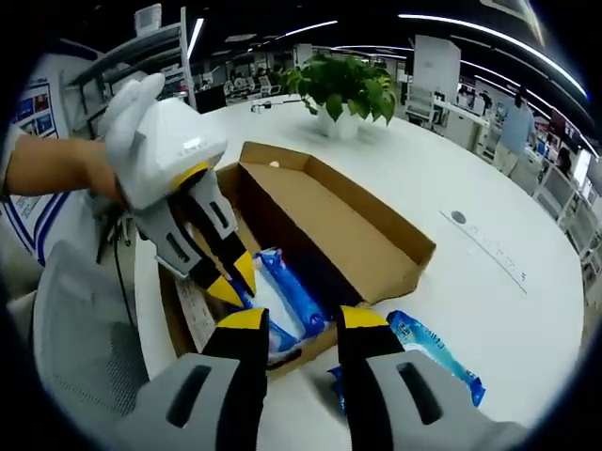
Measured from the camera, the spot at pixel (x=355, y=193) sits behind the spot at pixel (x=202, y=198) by 16.8 centimeters.
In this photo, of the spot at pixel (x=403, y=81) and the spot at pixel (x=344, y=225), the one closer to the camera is the spot at pixel (x=344, y=225).
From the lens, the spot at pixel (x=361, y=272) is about 17.1 centimeters away.
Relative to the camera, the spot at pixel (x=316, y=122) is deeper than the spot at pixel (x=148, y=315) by 54.5 centimeters.
